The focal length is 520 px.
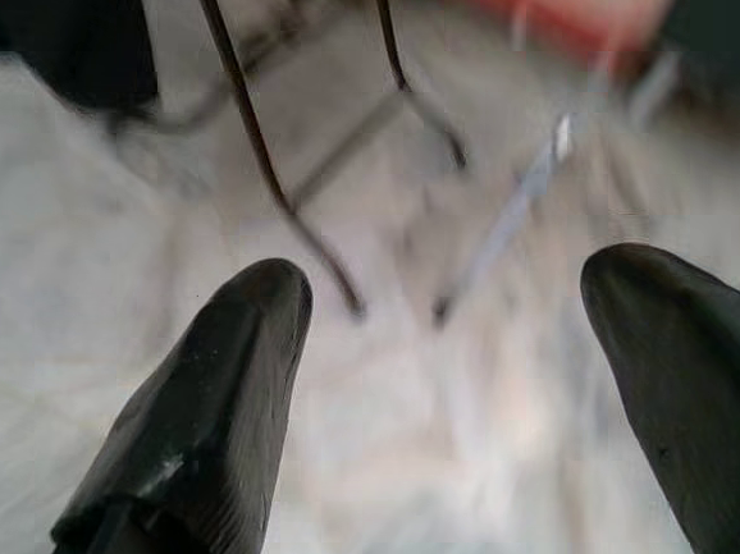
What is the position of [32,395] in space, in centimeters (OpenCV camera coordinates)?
(-52.5, 18.5, 79.9)

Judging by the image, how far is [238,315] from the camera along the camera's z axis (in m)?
0.071

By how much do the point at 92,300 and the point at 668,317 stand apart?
91.0 centimetres

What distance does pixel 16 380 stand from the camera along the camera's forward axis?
0.800m

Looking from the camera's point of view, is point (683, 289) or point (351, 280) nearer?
point (683, 289)

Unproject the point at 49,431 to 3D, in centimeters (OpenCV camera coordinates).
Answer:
(-49.5, 23.9, 79.3)

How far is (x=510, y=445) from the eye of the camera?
86.6 cm

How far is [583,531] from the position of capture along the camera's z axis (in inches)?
32.69

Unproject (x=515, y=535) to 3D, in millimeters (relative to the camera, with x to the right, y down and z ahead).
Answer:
(224, 399, 805)

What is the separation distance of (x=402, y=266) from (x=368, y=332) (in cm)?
15.7

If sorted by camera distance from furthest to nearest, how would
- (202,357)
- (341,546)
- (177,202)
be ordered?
(177,202)
(341,546)
(202,357)

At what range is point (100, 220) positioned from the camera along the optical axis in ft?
2.919

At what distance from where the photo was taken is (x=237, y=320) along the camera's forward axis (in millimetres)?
70

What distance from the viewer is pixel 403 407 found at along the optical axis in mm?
857

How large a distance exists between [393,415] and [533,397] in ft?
0.847

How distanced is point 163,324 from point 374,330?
35.1cm

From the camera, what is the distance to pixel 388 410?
84.9cm

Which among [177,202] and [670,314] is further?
[177,202]

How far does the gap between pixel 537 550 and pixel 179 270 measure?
0.727m

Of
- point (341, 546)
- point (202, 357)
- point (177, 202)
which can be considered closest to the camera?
point (202, 357)

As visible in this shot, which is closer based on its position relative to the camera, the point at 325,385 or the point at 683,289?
the point at 683,289

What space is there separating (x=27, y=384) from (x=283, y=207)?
0.485 metres

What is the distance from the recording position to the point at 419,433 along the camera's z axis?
84.3cm
